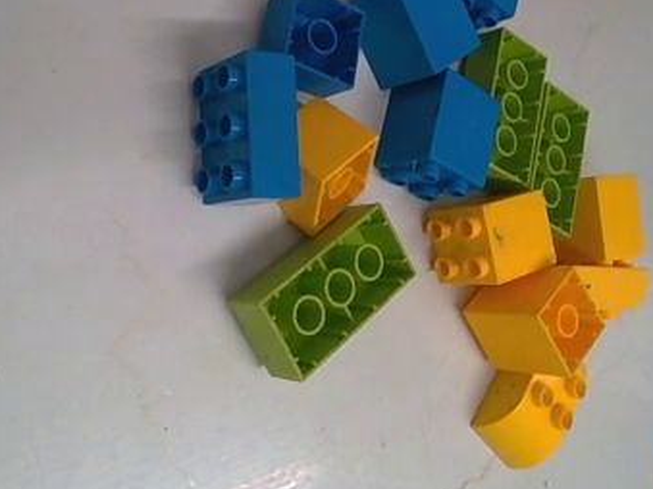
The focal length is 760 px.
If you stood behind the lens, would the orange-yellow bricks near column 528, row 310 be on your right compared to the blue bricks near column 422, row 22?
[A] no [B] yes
[B] yes
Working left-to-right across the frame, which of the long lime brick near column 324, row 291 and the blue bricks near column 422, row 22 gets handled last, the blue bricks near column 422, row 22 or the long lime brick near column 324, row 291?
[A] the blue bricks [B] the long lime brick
[A] the blue bricks
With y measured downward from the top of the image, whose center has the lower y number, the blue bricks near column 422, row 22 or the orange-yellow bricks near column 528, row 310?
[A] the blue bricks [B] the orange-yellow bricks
[A] the blue bricks
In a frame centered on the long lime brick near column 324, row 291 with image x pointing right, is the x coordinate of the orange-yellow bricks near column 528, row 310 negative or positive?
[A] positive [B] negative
[A] positive
